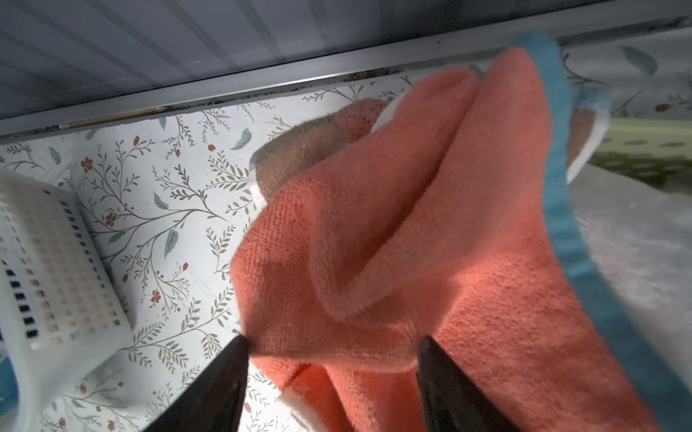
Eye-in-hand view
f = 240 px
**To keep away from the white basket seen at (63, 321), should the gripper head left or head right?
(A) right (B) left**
A

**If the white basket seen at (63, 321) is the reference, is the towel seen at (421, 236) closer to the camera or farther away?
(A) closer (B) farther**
A

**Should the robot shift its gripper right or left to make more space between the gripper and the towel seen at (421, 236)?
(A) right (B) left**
B

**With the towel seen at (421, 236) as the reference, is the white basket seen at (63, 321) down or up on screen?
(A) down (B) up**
A

